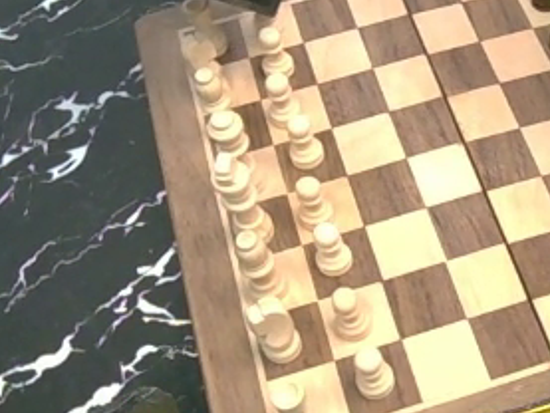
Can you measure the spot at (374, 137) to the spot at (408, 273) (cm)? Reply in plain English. The vector from the spot at (374, 137) to the spot at (408, 273) has a length of 7.9 cm.
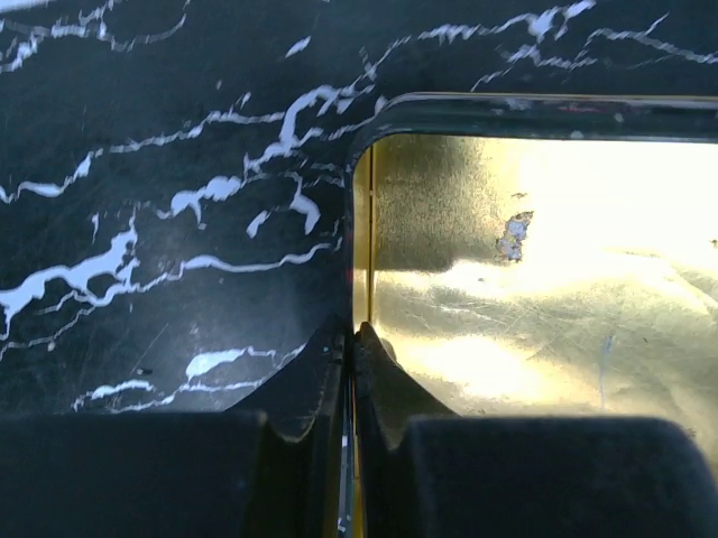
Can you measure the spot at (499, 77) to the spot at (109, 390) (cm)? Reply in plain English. The vector from the spot at (499, 77) to the spot at (109, 390) has a length of 20.9 cm.
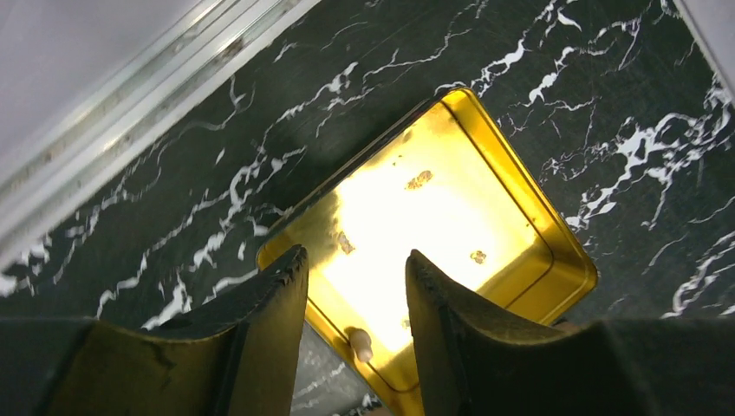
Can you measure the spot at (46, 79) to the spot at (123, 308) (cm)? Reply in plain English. The vector from the spot at (46, 79) to the spot at (123, 308) has a length of 16.0 cm.
